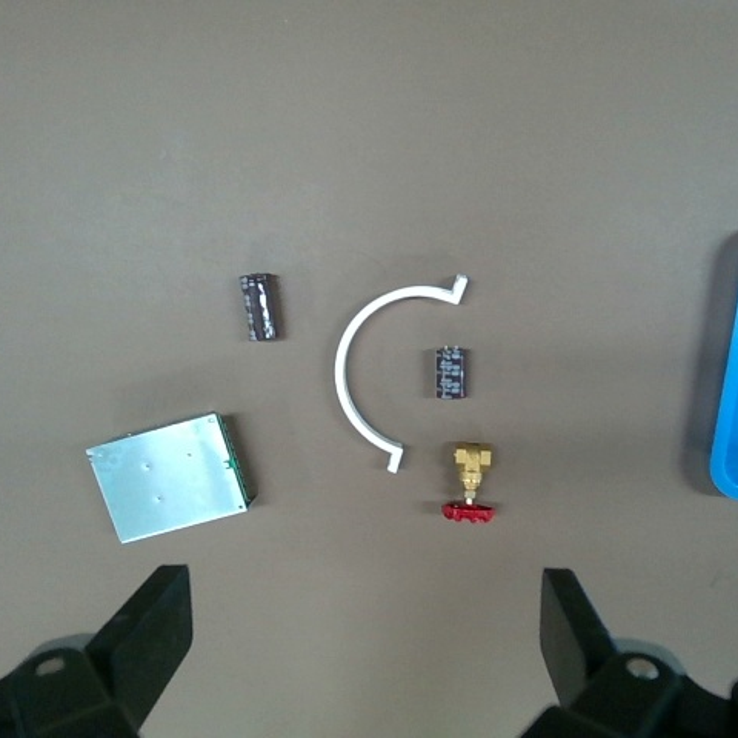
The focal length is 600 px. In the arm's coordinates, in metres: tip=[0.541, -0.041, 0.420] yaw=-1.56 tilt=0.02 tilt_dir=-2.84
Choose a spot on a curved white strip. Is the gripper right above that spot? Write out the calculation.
Curved white strip: pixel (451, 295)
Going straight down, the gripper lands at: (390, 392)
Error right in the image ≈ 0.059 m
Error up in the image ≈ 0.092 m
Image right, in the arm's axes = (cos(yaw), sin(yaw)) = (cos(-1.56), sin(-1.56)) = (0.011, -1.000)
Image up, in the arm's axes = (-sin(yaw), cos(yaw)) = (1.000, 0.011)
Move = error right * image right + error up * image up = 0.059 * (0.011, -1.000) + 0.092 * (1.000, 0.011) = (0.093, -0.058) m
New position = tip + move = (0.541, -0.041) + (0.093, -0.058) = (0.634, -0.099) m
Distance to move = sqrt(0.093^2 + (-0.058)^2) = 0.110 m
Lined up (within 0.02 m)? 0.110 >= 0.02, so no
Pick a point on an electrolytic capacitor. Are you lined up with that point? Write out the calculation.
Electrolytic capacitor: pixel (255, 285)
Going straight down, the gripper lands at: (390, 392)
Error right in the image ≈ -0.122 m
Error up in the image ≈ 0.106 m
Image right, in the arm's axes = (cos(yaw), sin(yaw)) = (cos(-1.56), sin(-1.56)) = (0.011, -1.000)
Image up, in the arm's axes = (-sin(yaw), cos(yaw)) = (1.000, 0.011)
Move = error right * image right + error up * image up = -0.122 * (0.011, -1.000) + 0.106 * (1.000, 0.011) = (0.105, 0.123) m
New position = tip + move = (0.541, -0.041) + (0.105, 0.123) = (0.646, 0.082) m
Distance to move = sqrt(0.105^2 + 0.123^2) = 0.162 m
Lined up (within 0.02 m)? 0.162 >= 0.02, so no
